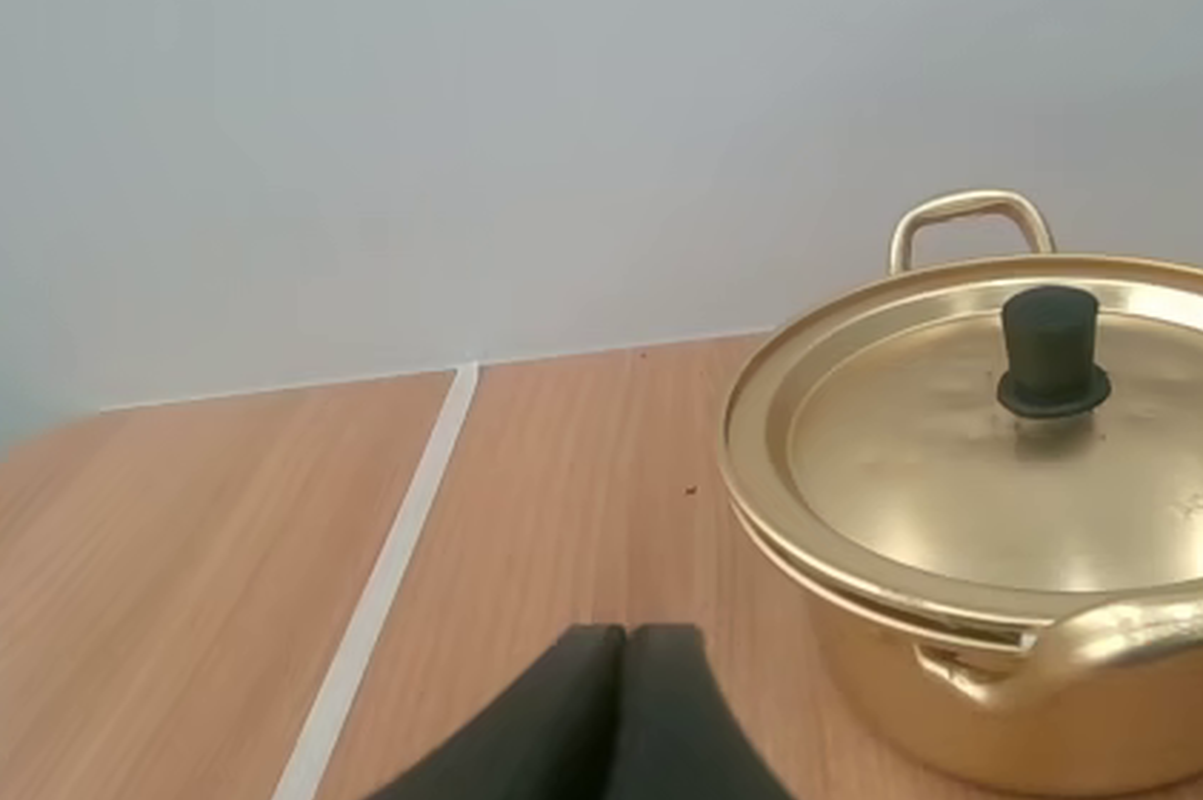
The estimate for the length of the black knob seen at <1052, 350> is 3.2 cm.
